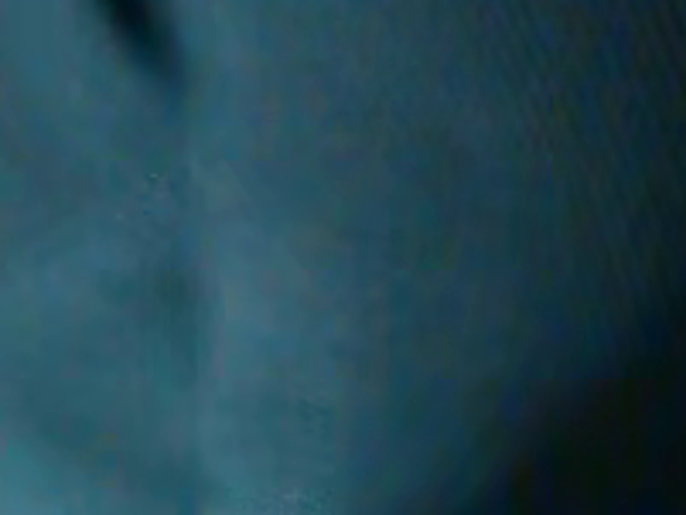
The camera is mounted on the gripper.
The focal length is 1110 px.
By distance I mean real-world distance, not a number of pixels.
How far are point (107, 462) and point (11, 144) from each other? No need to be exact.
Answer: 4 cm.
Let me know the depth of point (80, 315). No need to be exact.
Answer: 13 cm.
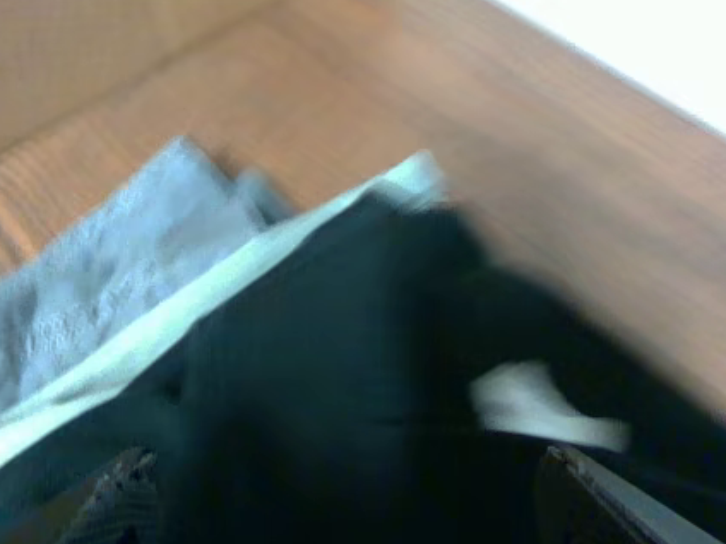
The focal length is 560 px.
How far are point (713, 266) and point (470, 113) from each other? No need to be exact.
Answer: 16 cm.
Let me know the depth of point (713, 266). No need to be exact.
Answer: 30 cm.
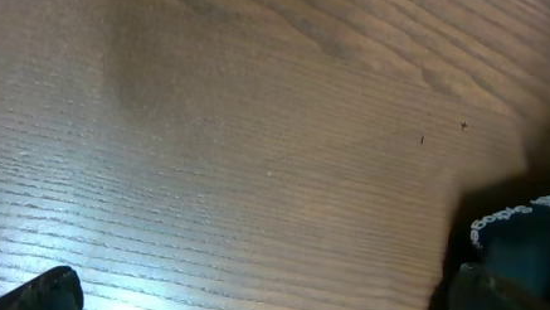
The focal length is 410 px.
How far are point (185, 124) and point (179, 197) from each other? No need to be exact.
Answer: 4 cm.
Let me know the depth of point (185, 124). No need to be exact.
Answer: 24 cm.
